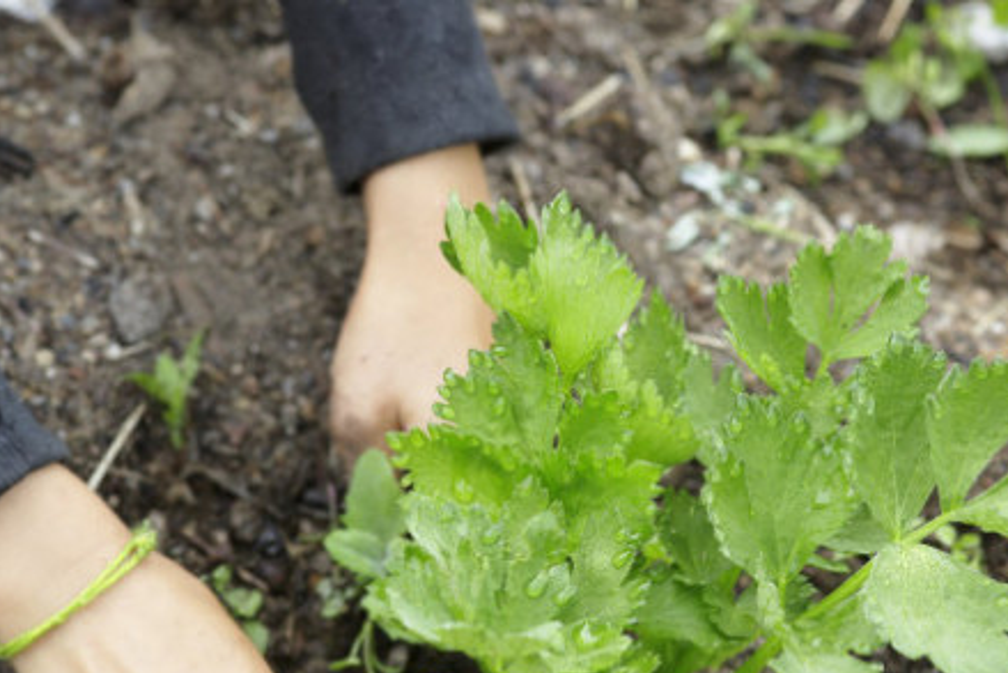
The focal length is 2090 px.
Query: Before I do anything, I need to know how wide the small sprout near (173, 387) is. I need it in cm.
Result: Close to 2.1 centimeters.
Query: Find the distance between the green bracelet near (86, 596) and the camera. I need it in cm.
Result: The green bracelet near (86, 596) sits about 61.1 centimeters away.
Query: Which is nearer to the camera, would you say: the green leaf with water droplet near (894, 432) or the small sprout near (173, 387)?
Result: It's the green leaf with water droplet.
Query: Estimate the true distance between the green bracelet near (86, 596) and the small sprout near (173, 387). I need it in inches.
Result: 4.0 inches
